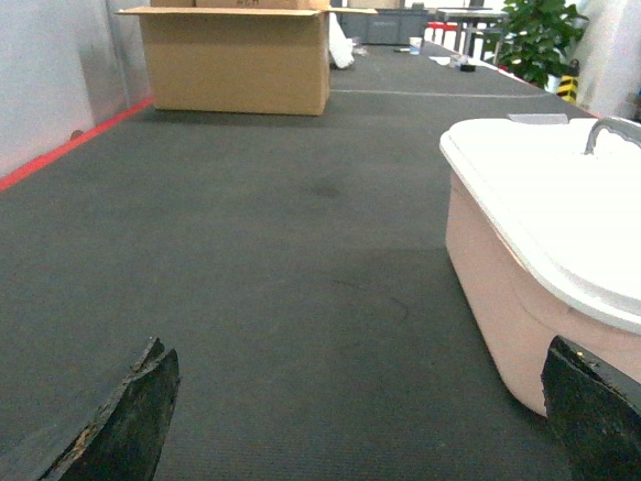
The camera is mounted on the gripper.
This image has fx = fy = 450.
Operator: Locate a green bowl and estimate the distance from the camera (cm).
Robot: The camera can't see the green bowl from here.
